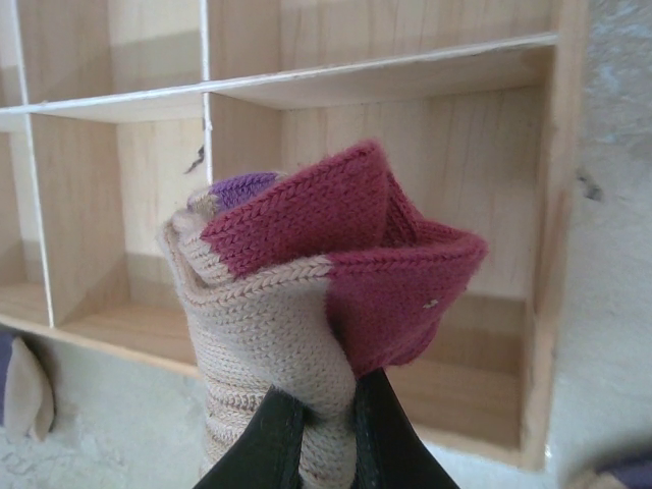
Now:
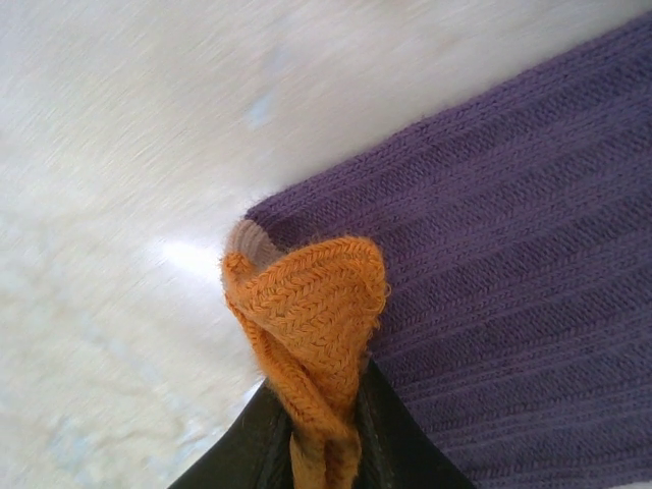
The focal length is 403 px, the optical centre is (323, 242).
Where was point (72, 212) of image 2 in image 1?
out of view
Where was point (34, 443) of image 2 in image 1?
out of view
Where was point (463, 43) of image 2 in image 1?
out of view
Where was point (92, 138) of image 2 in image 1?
out of view
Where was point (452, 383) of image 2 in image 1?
out of view
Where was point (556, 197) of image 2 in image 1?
out of view
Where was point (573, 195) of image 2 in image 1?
out of view
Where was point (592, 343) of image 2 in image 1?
out of view
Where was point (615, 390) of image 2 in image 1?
out of view
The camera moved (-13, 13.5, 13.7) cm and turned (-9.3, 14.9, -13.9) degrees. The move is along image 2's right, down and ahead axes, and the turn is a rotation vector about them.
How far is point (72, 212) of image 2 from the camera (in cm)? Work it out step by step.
Same point in image 1: out of view, so can't triangulate
Depth by eye ~ 11.5 cm
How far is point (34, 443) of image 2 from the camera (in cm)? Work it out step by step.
Same point in image 1: out of view, so can't triangulate
Depth by eye ~ 14.0 cm
